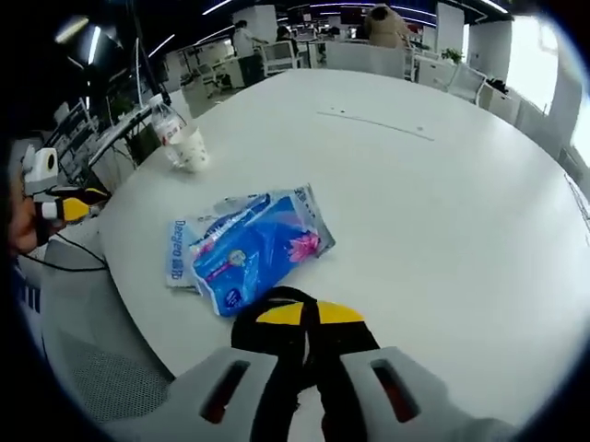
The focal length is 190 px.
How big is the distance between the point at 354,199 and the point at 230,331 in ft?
0.74

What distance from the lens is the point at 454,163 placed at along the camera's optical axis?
0.29 m

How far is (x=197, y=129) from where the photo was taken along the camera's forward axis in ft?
0.98

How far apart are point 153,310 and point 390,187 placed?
382 millimetres

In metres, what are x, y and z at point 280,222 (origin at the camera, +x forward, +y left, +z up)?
(0.208, 0.025, -0.007)

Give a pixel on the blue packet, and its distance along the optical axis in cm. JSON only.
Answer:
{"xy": [249, 244], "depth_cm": 19.9}

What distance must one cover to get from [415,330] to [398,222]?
13.5 centimetres

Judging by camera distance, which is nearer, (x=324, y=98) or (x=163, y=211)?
(x=163, y=211)

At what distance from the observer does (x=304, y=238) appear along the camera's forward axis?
0.20 metres

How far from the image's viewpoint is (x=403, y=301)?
6.74 inches

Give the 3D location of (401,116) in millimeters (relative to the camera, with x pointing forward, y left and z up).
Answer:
(410, -250, 257)

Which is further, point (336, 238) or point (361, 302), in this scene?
point (336, 238)

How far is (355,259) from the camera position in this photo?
0.21 meters

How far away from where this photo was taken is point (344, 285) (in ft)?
0.63

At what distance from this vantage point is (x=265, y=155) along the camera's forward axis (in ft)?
1.13

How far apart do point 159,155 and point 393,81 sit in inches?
37.11

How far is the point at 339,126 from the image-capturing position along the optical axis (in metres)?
0.39

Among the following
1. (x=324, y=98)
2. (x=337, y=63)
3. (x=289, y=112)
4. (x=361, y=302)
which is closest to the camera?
(x=361, y=302)
